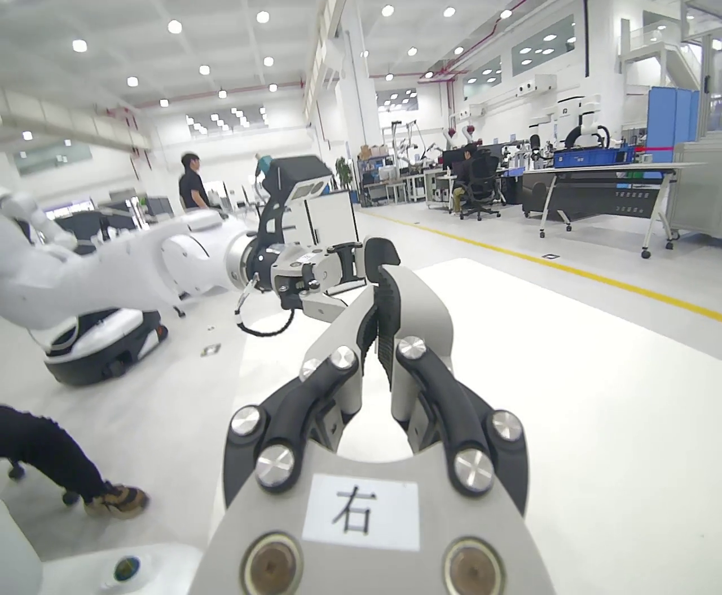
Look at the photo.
What's the range from the camera to the spot at [150, 153]? No need to be exact. Answer: ~5.8 m
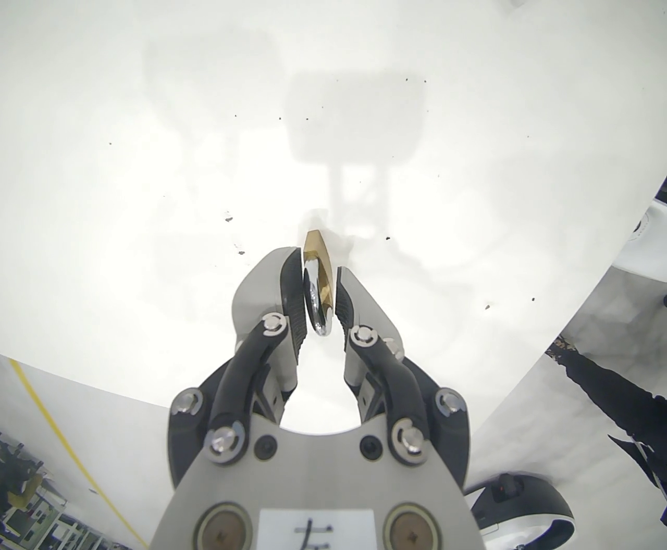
What's the range from the camera to the spot at [522, 478]? No need to be exact. Answer: ~1.5 m
